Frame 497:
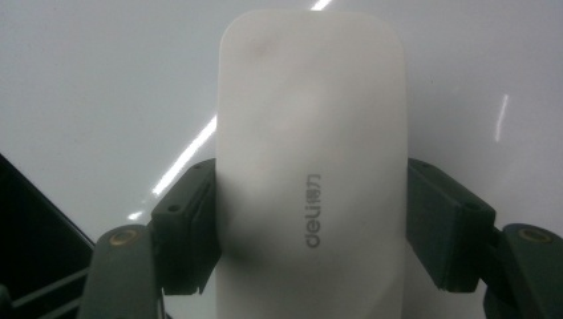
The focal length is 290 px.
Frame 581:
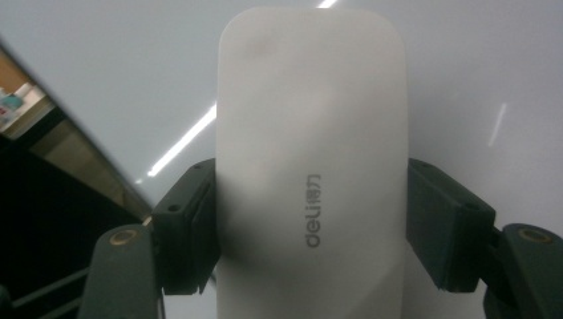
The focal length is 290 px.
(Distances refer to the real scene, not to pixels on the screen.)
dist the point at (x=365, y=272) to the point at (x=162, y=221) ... 63 mm
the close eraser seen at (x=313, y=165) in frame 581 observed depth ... 90 mm
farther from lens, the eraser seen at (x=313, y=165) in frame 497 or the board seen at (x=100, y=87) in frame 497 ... the board
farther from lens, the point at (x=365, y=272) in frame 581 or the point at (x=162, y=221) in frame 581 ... the point at (x=365, y=272) in frame 581
